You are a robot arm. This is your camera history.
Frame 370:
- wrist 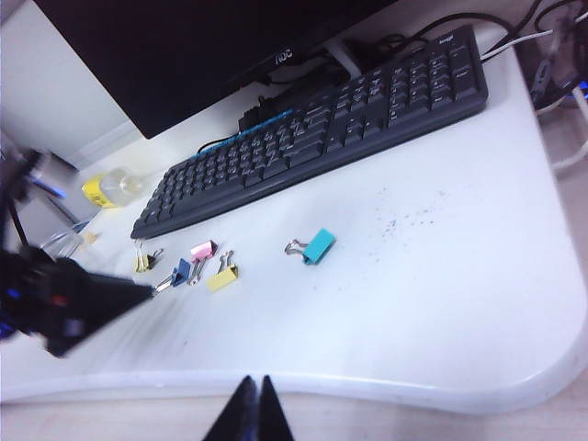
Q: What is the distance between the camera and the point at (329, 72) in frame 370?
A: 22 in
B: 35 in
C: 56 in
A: A
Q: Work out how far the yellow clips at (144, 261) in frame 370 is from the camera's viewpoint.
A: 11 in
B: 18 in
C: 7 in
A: B
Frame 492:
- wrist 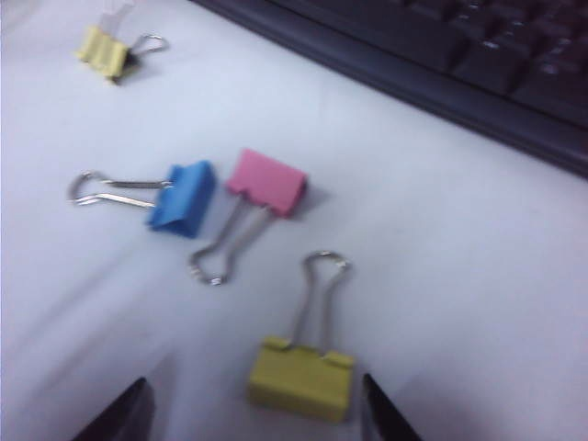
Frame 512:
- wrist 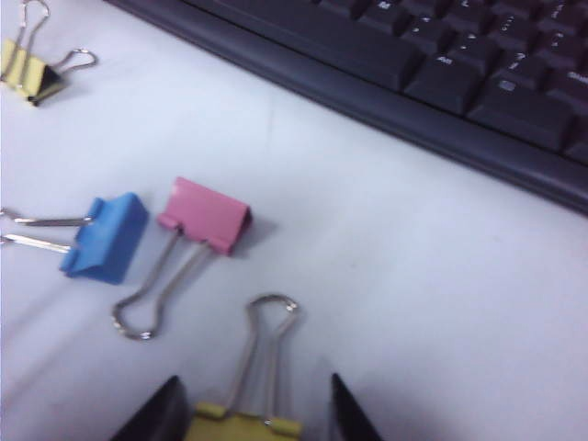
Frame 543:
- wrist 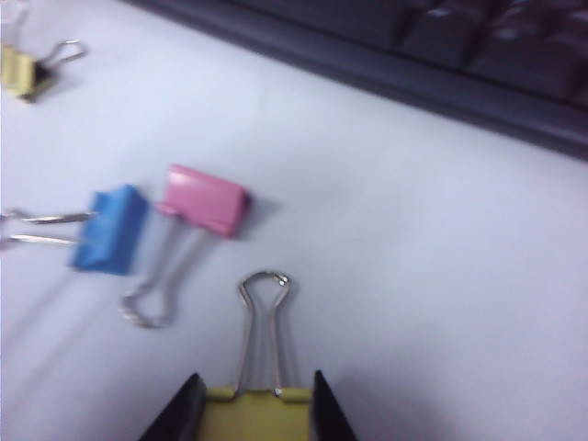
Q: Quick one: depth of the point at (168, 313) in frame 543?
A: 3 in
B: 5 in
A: B
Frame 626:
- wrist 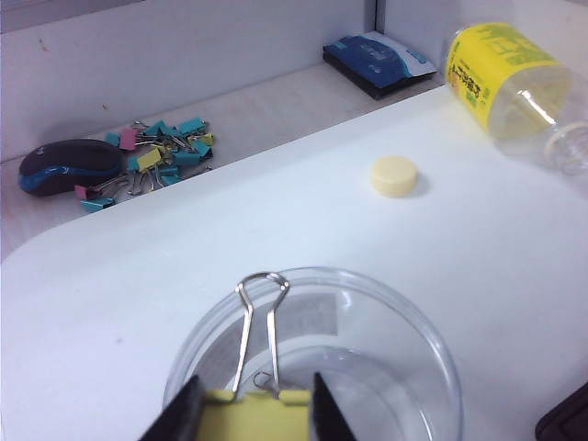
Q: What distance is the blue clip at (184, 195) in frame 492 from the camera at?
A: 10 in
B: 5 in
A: B
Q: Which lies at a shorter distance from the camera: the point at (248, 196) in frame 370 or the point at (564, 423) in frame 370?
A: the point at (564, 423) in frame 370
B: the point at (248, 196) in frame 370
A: A
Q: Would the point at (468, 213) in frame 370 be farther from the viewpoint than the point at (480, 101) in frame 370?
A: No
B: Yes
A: A
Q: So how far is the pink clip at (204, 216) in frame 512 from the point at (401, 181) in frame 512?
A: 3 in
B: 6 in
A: A
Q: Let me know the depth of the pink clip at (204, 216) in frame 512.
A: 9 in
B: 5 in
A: B
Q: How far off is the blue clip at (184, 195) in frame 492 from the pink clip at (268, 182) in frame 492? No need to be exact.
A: 1 in.
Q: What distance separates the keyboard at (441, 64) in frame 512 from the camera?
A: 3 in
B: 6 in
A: B
